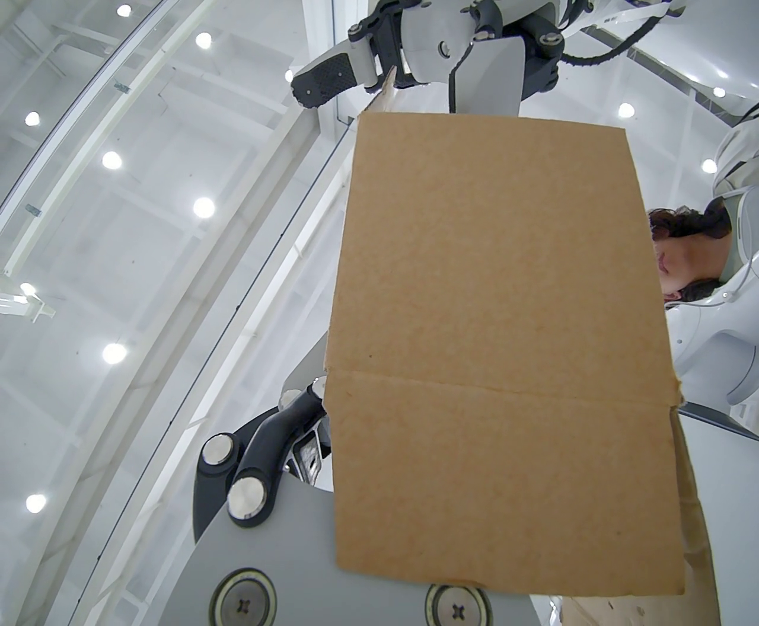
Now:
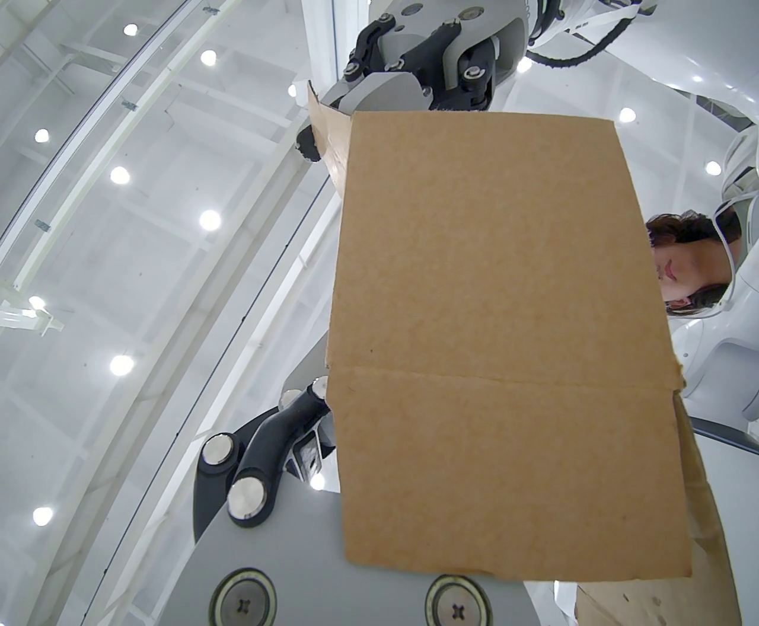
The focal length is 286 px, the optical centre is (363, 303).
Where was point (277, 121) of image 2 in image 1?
[273, 107]
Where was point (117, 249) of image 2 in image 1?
[109, 235]
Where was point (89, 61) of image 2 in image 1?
[81, 43]
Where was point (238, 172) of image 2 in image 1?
[233, 159]
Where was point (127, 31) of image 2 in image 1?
[120, 11]
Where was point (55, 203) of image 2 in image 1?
[46, 187]
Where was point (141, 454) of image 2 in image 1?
[134, 442]
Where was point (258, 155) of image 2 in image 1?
[253, 142]
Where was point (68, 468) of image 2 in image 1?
[61, 455]
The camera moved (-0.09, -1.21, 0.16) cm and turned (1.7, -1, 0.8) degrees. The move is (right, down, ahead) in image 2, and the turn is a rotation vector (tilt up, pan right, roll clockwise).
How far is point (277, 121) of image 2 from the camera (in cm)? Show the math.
Same point in image 1: (273, 107)
Lens distortion: small
Corrected for the turn = (273, 107) rotated by (-1.7, 1, -0.8) degrees = (278, 121)
Shift in x = 278 - 277 = 1 px, too small to triangulate
Depth by eye ~ 331.5 cm
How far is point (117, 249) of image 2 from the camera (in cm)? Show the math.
Same point in image 1: (109, 235)
Lens distortion: small
Corrected for the turn = (109, 235) rotated by (-1.7, 1, -0.8) degrees = (119, 248)
Shift in x = 119 - 117 = 2 px, too small to triangulate
Depth by eye ~ 320.7 cm
